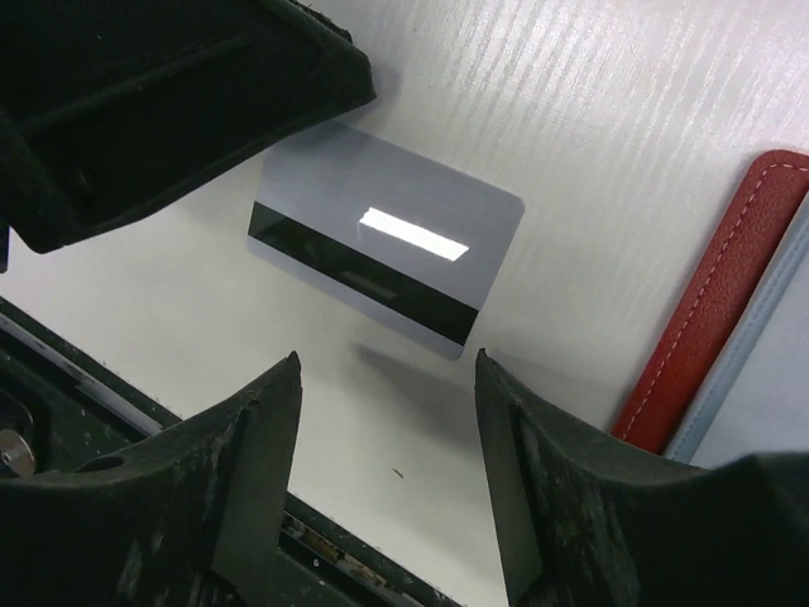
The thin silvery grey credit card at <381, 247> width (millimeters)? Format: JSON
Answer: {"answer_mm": 52}
